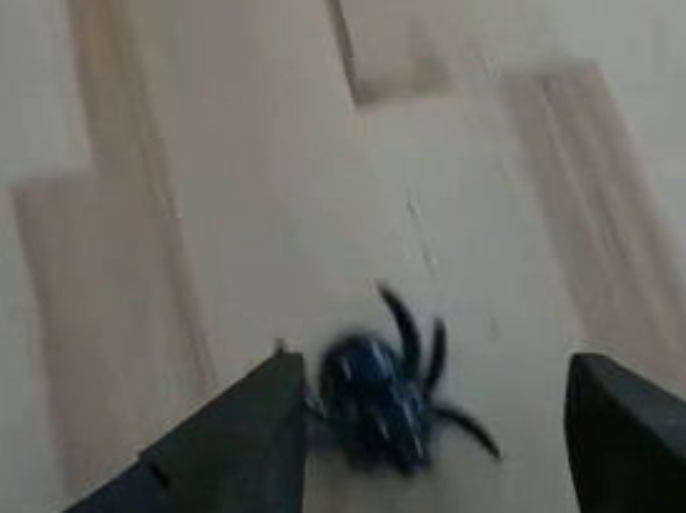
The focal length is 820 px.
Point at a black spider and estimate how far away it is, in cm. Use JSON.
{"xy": [374, 404], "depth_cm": 11.8}
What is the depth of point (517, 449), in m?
0.12
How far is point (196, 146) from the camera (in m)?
0.13
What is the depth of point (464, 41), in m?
0.14
